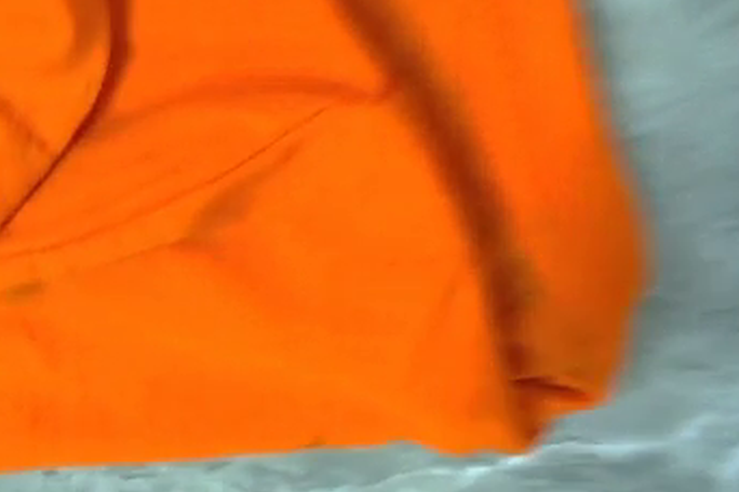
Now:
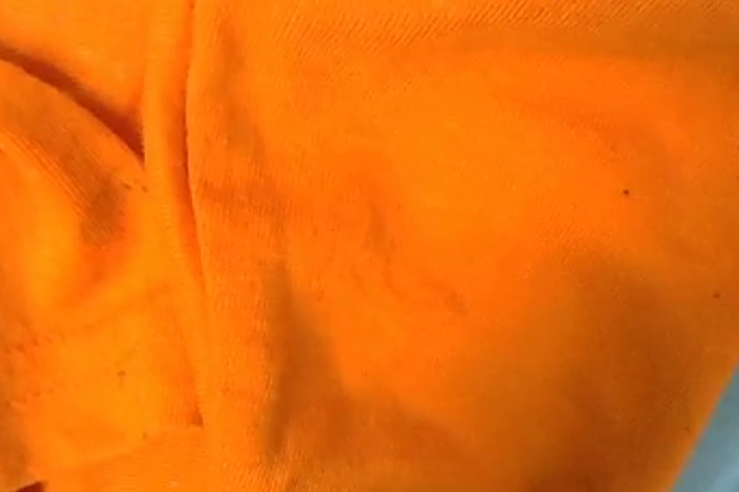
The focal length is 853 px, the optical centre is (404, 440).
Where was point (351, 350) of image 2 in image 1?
out of view
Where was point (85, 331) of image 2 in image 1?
out of view
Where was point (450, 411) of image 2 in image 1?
out of view
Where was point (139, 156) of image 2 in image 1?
out of view
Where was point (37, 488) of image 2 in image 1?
out of view
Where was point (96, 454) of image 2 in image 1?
out of view
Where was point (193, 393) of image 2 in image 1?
out of view
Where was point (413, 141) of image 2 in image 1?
out of view
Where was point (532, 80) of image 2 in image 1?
out of view
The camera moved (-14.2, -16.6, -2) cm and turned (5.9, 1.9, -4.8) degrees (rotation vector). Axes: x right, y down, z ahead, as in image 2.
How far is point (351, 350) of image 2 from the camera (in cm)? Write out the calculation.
Same point in image 1: out of view, so can't triangulate
Estimated depth: about 13.4 cm
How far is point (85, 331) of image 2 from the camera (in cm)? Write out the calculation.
Same point in image 1: out of view, so can't triangulate
Estimated depth: about 14.4 cm
